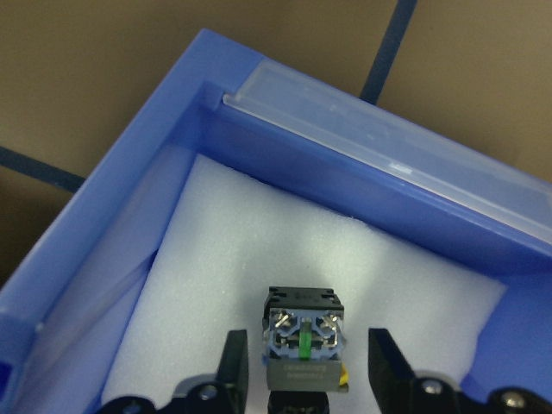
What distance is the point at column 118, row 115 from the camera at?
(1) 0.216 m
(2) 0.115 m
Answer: 1
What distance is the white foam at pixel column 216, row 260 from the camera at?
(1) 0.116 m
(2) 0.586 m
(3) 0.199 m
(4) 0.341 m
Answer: 3
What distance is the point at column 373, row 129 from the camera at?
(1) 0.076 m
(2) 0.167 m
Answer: 2
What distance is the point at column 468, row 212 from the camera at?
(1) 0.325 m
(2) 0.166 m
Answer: 2
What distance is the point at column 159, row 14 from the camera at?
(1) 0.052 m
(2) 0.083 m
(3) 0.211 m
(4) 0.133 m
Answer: 3
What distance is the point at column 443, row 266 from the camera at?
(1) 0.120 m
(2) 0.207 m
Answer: 2
